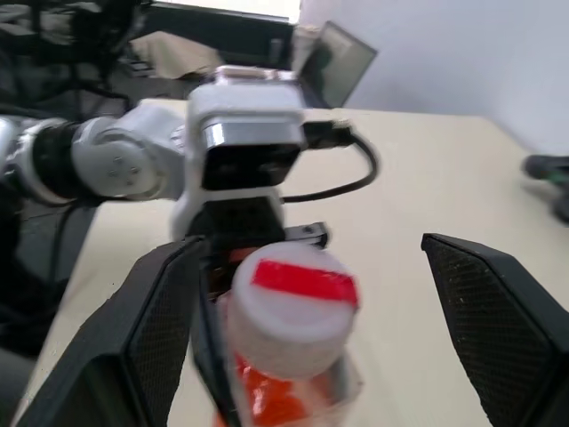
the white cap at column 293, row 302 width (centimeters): 4
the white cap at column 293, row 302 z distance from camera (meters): 0.11
